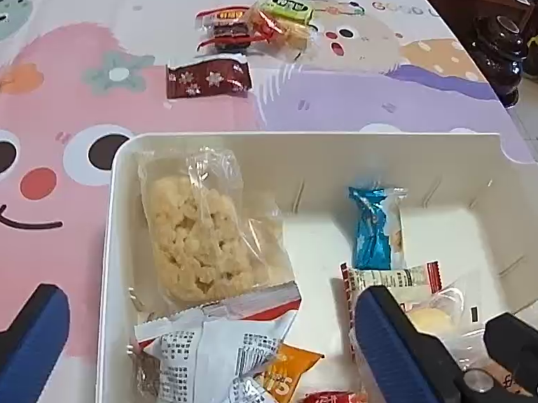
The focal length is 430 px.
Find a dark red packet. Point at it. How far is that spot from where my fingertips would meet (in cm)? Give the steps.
Where the fingertips would meet: at (206, 290), depth ≈ 13.1 cm
Dark red packet: at (210, 79), depth ≈ 41.0 cm
Ahead = object depth - fingertip depth = 41.0 - 13.1 = 27.9 cm
Right of the fingertips ≈ 0.4 cm
Down from the fingertips ≈ -13.0 cm
Distance = sqrt(ahead^2 + right^2 + down^2) = sqrt(27.9^2 + 0.4^2 + (-13.0)^2) = 30.8 cm
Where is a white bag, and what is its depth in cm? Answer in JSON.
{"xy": [217, 397], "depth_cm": 18.8}
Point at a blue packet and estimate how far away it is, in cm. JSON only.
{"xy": [378, 226], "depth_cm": 29.6}
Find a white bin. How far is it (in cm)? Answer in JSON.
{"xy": [527, 172], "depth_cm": 26.8}
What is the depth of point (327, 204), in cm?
32.1
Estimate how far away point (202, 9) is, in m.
0.51
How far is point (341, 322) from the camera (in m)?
0.28
